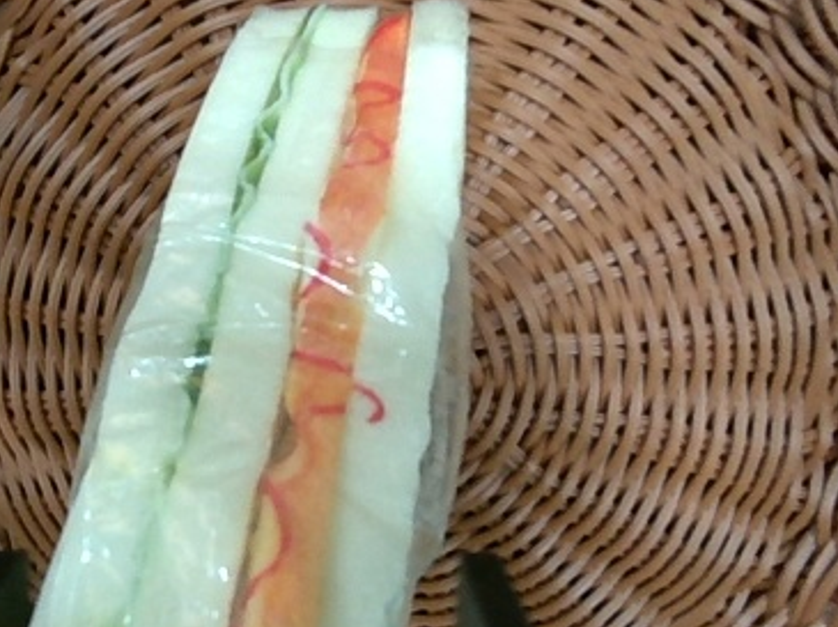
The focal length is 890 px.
- Say whether the sandwich at pixel (290, 400) is less than 10 centimetres from the pincer tips.
(A) Yes
(B) No
- A
